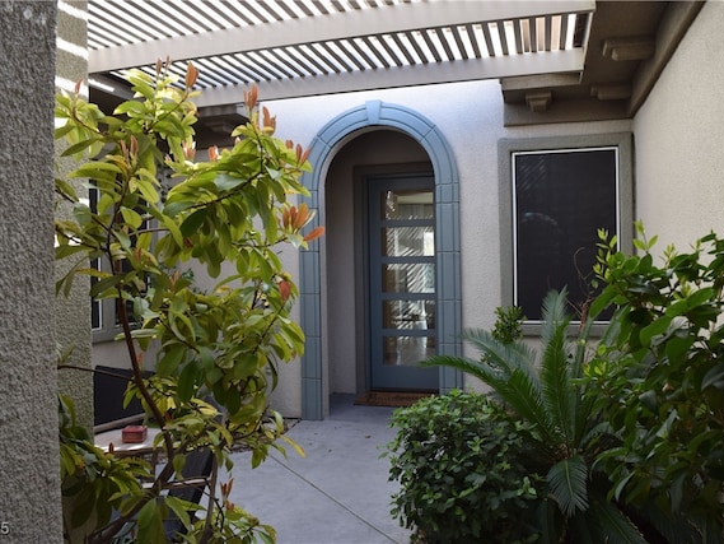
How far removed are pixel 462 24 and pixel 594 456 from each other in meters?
2.84

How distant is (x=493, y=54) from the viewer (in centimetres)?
525

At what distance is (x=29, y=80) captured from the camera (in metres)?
0.82

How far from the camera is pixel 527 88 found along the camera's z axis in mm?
5797

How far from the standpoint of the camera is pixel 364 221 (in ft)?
26.0

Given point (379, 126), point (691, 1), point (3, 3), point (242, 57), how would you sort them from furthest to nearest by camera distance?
point (379, 126)
point (242, 57)
point (691, 1)
point (3, 3)

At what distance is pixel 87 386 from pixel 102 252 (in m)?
0.47

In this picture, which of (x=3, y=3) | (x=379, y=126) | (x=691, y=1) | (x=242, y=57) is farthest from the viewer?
(x=379, y=126)

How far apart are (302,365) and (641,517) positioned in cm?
404

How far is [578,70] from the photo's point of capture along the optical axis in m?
5.30

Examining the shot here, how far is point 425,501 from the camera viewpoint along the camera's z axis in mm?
3419

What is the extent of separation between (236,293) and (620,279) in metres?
0.92

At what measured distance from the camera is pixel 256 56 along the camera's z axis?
214 inches

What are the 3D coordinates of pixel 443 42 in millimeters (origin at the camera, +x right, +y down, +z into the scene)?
(628, -1770, 4902)

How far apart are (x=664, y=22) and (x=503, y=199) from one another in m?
2.57

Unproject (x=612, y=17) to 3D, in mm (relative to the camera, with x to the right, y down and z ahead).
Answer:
(1585, -1610, 4043)

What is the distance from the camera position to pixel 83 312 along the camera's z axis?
1.55 m

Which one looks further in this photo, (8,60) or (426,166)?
(426,166)

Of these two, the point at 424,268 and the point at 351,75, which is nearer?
the point at 351,75

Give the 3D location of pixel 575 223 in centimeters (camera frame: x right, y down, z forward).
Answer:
(208, -47, 622)

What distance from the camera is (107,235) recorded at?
1.32 m

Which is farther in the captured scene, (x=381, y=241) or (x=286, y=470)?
(x=381, y=241)

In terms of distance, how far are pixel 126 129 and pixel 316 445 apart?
16.8 ft
